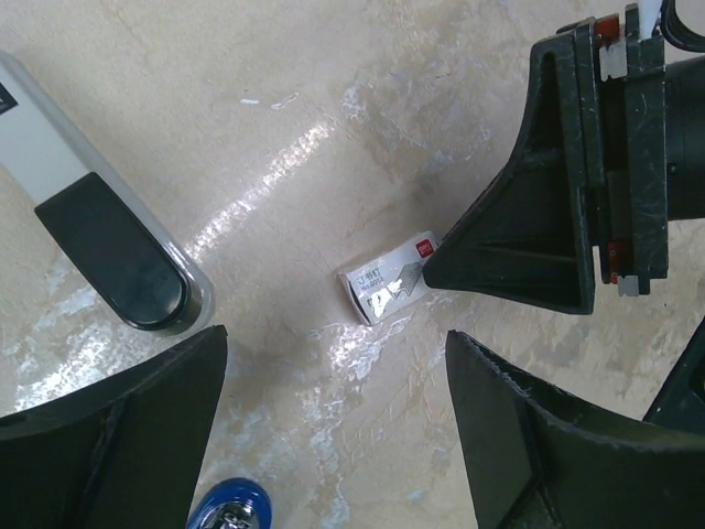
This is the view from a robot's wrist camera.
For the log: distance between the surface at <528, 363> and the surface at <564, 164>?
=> around 15.7 centimetres
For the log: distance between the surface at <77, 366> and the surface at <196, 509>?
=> around 8.9 centimetres
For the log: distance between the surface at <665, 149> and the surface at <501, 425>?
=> around 10.1 centimetres
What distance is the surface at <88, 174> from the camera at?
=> around 16.0 centimetres
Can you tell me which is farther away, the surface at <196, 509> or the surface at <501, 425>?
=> the surface at <196, 509>
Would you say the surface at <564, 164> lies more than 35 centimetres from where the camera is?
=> no
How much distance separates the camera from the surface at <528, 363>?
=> around 27.0 centimetres
